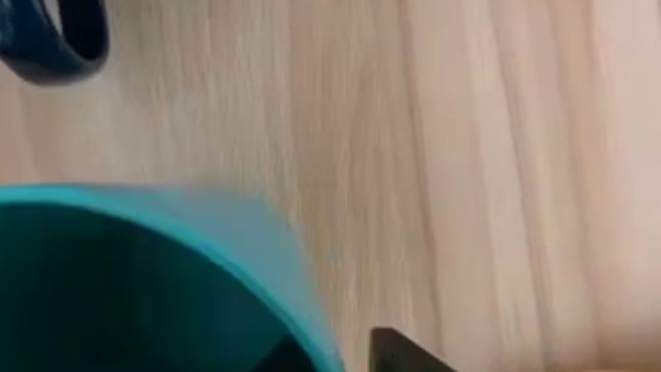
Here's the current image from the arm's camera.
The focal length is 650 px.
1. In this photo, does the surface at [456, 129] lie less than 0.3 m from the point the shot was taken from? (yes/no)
yes
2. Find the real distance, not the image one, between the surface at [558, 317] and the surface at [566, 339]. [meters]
0.009 m
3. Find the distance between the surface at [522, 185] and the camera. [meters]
0.241 m
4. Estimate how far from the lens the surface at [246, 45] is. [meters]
0.232 m
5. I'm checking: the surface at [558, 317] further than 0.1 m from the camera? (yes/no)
yes
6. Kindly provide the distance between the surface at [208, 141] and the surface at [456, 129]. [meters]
0.089 m
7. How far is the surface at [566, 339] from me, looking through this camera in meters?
0.243 m
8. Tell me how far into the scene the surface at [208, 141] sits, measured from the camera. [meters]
0.233 m
